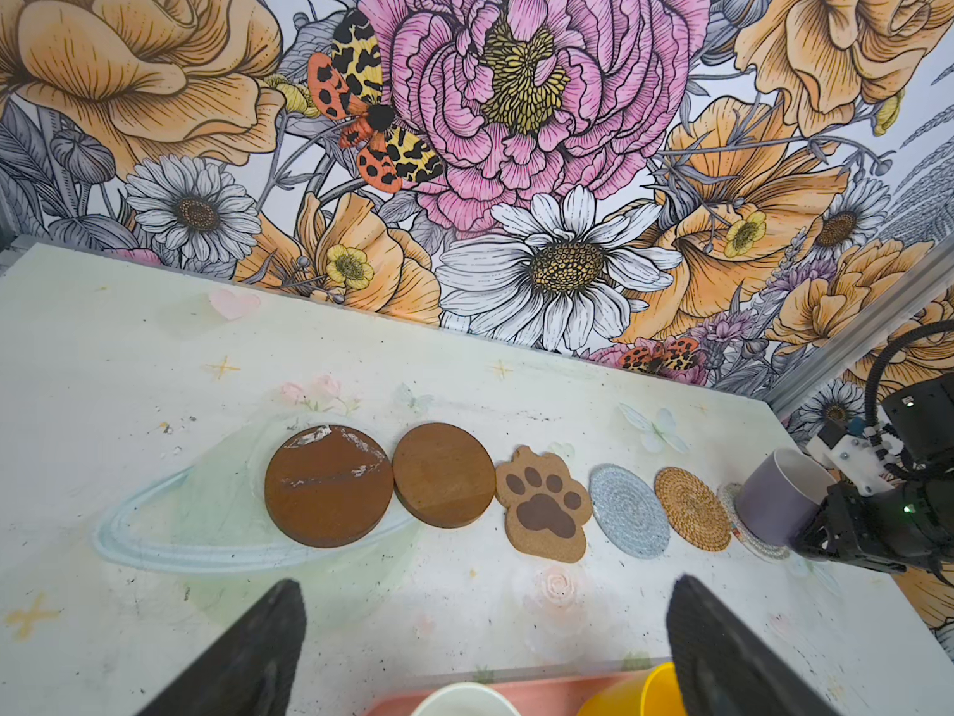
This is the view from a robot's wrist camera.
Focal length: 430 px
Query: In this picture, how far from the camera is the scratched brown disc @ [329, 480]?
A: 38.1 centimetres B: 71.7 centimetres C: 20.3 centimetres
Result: A
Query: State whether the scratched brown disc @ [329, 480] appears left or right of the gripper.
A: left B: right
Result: A
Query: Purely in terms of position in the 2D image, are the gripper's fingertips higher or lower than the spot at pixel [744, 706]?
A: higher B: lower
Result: A
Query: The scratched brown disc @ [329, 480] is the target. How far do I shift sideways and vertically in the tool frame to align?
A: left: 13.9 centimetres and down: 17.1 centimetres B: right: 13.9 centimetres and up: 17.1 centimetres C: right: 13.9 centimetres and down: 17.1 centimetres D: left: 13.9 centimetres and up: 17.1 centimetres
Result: A
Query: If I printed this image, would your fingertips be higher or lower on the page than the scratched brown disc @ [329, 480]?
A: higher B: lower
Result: B
